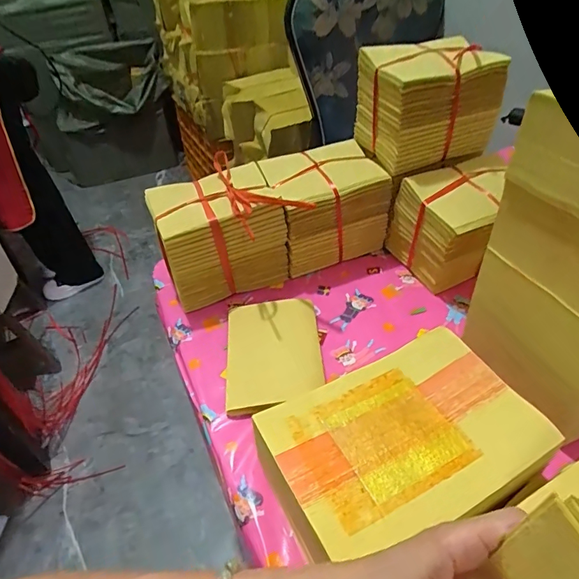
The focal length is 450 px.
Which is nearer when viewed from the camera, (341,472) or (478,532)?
(478,532)

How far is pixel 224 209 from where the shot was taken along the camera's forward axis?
1.848ft

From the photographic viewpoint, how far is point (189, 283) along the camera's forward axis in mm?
597

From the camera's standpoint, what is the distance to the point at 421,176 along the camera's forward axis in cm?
61.8

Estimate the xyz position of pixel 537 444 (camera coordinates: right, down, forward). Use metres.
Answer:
(0.220, 0.138, 0.397)

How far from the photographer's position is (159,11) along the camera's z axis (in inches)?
66.84

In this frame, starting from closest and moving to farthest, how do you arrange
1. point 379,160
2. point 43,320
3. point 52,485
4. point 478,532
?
point 478,532 < point 379,160 < point 52,485 < point 43,320

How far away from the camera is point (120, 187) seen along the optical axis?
2.064 m

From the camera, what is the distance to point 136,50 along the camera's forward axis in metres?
2.101

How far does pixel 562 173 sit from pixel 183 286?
0.444 m

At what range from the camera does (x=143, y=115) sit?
221.1 cm

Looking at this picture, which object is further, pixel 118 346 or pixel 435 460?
pixel 118 346

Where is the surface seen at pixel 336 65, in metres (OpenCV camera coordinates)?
(0.120, -0.574, 1.146)

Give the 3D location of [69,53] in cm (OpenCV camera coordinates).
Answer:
(-99.5, -107.0, 202.3)

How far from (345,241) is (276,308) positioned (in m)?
0.152

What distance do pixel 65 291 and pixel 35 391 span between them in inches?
17.27

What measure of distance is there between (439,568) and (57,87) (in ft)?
8.150

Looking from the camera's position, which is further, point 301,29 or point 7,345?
point 7,345

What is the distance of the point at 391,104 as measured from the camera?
570mm

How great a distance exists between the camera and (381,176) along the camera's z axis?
0.611 meters

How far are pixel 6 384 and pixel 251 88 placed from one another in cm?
111.4

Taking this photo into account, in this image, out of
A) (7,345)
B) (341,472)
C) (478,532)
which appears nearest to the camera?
(478,532)

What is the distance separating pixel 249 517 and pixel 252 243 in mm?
328
